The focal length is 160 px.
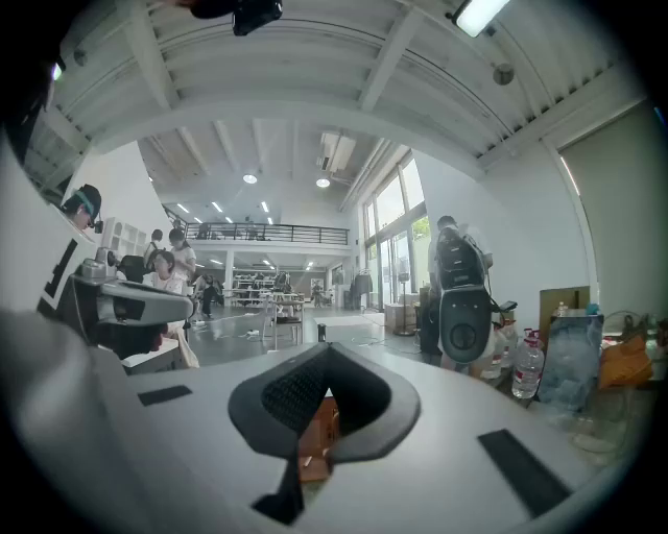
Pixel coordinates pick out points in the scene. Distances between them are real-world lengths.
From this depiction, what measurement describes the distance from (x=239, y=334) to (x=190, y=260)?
155.3cm

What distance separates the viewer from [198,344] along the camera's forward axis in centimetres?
171.2

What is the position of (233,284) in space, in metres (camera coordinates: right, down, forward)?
(-4.101, 0.791, 5.922)

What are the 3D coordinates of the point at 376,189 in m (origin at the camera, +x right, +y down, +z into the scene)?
(1.567, -2.708, 5.213)

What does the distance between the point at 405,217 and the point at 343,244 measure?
345.2 cm

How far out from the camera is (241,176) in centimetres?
566.8

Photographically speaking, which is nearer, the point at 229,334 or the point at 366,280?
the point at 229,334

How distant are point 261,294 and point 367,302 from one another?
4267 millimetres

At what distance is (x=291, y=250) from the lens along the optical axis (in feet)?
20.94

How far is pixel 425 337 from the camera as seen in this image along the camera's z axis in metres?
1.73

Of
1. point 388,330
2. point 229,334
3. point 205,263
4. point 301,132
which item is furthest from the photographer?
point 205,263

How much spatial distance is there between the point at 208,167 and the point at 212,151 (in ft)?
2.89

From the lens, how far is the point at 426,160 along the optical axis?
8.387ft

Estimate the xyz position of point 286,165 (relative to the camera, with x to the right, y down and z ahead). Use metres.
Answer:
(-1.843, -4.037, 5.640)

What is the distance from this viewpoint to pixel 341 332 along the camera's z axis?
2.85 metres

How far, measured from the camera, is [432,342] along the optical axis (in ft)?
5.40

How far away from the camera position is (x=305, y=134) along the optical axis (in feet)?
13.69

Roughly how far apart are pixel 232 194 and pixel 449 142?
303.76 inches

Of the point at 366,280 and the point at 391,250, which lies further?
the point at 366,280

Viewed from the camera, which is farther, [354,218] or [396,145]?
[354,218]

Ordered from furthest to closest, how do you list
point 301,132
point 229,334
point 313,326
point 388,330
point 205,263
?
point 205,263 → point 301,132 → point 313,326 → point 388,330 → point 229,334

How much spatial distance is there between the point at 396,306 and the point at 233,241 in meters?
6.37

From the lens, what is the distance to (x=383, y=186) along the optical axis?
15.792ft
